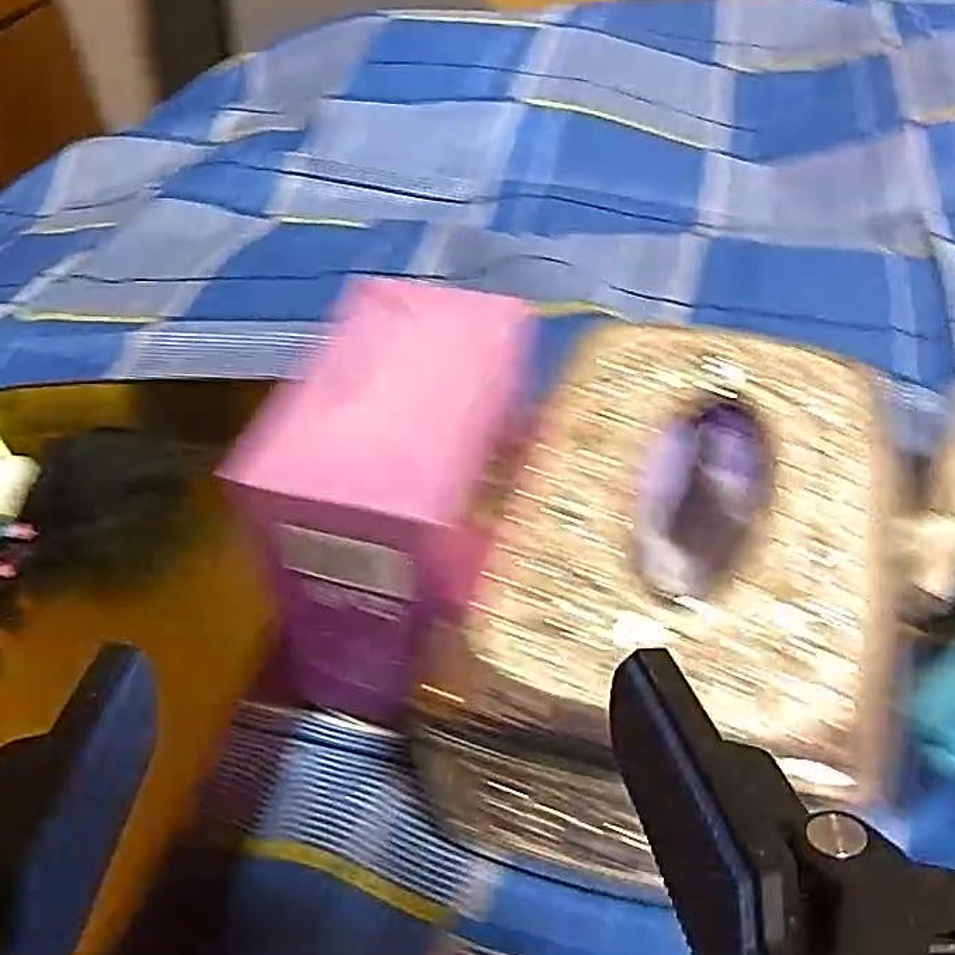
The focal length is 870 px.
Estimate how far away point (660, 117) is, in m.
0.680
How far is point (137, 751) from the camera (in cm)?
10.2
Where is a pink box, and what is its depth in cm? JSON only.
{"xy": [353, 476], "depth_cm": 22.5}
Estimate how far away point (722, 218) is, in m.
0.595
